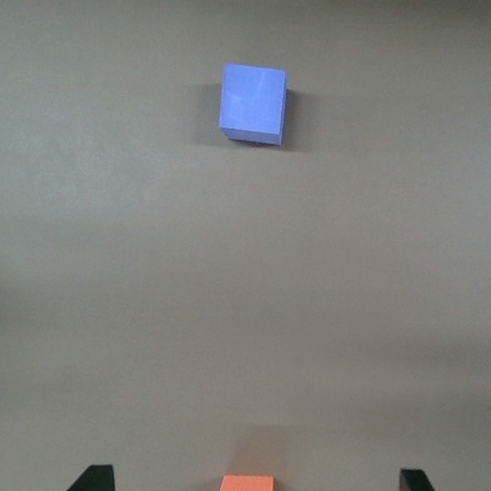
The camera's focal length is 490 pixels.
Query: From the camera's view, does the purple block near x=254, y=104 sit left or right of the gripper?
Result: left
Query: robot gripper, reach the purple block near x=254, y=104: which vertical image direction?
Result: up
